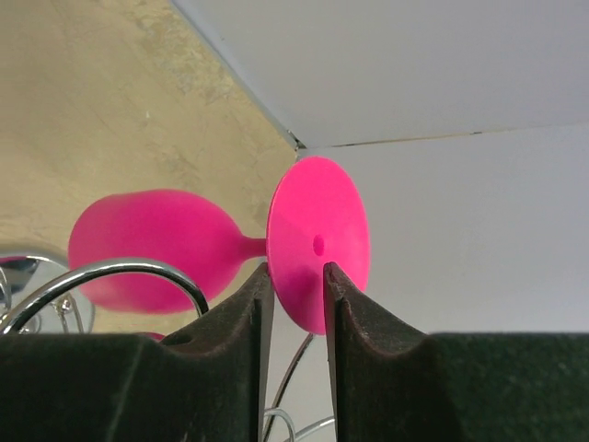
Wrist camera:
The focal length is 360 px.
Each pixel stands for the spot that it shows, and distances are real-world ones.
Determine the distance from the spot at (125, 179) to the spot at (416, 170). About 0.433 m
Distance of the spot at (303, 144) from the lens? About 0.730 m
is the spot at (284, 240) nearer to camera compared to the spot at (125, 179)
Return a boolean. True
